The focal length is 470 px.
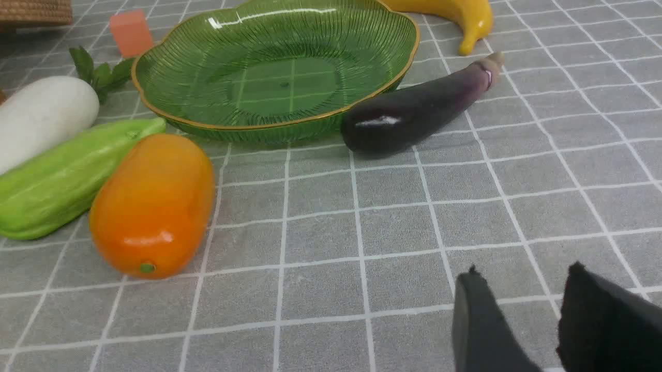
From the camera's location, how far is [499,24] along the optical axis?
0.484 m

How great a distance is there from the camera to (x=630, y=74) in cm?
39.2

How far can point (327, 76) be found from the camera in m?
0.443

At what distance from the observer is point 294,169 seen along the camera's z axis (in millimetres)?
344

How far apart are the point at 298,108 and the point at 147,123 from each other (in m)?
0.124

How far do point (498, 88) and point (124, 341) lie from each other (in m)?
0.333

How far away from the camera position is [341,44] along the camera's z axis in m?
0.477

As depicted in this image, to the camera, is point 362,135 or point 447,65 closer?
point 362,135

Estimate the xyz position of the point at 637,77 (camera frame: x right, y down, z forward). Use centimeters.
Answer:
(24.4, -9.6, 38.7)

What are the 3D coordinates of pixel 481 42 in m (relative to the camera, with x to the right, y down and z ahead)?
(0.137, -0.150, 0.462)

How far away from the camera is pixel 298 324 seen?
9.83 inches

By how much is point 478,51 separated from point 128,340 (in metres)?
0.380

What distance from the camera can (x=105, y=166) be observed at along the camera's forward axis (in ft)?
1.050

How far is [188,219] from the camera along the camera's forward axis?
272mm

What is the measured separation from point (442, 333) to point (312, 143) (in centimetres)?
18.4

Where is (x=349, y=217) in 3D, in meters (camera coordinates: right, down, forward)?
(0.006, 0.015, 0.304)

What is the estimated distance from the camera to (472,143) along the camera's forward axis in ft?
1.141

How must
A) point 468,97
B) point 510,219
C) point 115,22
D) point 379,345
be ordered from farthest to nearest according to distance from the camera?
point 115,22 → point 468,97 → point 510,219 → point 379,345

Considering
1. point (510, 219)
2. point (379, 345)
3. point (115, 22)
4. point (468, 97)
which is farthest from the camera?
point (115, 22)

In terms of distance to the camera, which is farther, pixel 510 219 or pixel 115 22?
pixel 115 22

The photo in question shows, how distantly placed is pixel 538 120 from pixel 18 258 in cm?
37.7

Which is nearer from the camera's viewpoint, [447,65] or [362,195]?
[362,195]

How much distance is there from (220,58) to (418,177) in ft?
0.864
